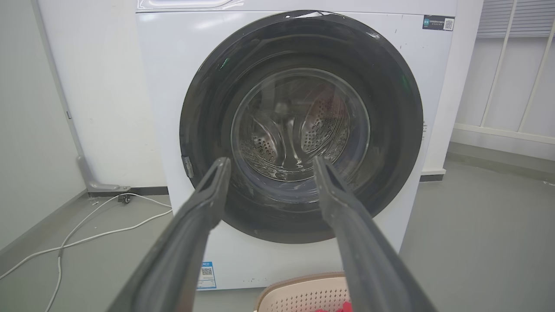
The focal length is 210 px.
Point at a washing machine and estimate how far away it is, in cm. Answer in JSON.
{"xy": [289, 80], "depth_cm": 43.8}
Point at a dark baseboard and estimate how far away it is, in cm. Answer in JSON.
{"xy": [147, 191], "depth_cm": 112.0}
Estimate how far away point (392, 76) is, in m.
0.389
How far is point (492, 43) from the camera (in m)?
1.317
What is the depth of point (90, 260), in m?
0.750
